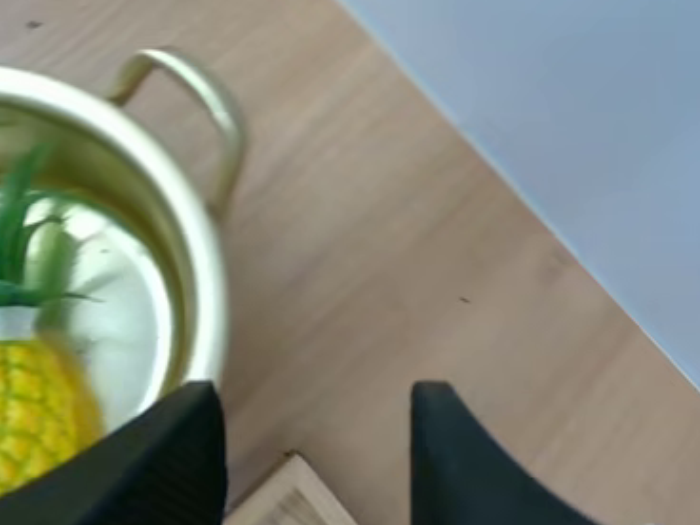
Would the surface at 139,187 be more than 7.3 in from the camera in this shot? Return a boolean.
true
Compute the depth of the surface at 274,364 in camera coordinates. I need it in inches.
about 12.1 in
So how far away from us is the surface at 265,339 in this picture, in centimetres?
about 30.9 cm
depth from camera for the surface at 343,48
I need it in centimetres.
about 34.2 cm
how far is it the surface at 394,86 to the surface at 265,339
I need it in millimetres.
about 130 mm
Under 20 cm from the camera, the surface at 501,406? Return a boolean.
false
